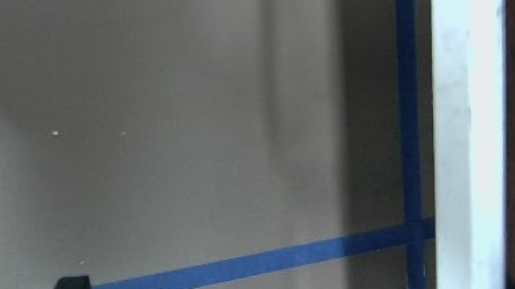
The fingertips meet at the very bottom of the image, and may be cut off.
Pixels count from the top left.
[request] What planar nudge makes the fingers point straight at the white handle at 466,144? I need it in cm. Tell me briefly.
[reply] Move the gripper 3.6cm to the right and 4.6cm up.
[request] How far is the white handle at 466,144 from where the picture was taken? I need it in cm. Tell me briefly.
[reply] Its depth is about 12.4cm.
